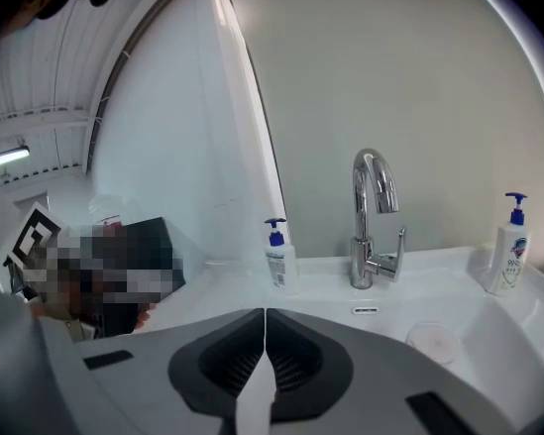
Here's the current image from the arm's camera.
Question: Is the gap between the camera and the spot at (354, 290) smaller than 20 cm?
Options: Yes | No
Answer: No

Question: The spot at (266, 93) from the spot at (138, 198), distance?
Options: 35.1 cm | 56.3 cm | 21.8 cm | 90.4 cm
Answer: 90.4 cm

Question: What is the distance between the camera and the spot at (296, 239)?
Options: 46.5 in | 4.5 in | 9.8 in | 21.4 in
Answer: 21.4 in

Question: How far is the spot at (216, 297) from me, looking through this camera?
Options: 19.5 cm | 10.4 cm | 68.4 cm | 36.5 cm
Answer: 36.5 cm

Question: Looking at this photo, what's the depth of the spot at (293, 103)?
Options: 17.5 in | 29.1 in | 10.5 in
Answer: 17.5 in

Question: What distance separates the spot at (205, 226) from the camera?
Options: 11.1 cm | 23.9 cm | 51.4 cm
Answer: 51.4 cm

